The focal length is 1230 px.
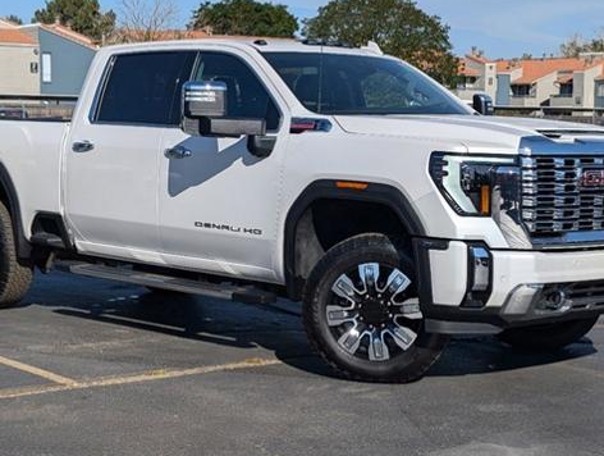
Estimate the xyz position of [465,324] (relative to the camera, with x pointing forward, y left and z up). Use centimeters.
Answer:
(681, -90, -53)

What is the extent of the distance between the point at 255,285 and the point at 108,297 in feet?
9.65

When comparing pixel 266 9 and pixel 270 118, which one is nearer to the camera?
pixel 270 118

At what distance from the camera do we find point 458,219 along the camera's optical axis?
6.72m

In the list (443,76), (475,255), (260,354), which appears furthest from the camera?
(443,76)

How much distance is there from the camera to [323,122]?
752 cm

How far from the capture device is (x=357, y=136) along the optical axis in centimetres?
727

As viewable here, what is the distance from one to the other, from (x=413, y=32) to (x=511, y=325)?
61.2 meters

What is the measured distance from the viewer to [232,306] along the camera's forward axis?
10331 mm

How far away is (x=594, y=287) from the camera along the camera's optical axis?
23.3 ft

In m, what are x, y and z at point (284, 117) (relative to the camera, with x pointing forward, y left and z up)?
(7.72, 0.11, 0.70)

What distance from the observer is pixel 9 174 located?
9509mm

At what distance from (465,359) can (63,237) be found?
315cm

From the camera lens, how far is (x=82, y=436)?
6.10m

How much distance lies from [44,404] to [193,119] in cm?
222

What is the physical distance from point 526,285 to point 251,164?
6.63 feet

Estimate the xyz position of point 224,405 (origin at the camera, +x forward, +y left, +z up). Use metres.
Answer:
(6.78, 0.43, -0.97)

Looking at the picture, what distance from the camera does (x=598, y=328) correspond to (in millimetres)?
9451

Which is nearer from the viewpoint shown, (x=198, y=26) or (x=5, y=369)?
(x=5, y=369)

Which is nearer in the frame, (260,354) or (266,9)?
(260,354)

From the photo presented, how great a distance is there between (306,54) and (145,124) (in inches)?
49.3

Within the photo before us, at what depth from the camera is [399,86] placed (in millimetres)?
8498

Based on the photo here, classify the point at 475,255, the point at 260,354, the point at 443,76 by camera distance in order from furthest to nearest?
1. the point at 443,76
2. the point at 260,354
3. the point at 475,255
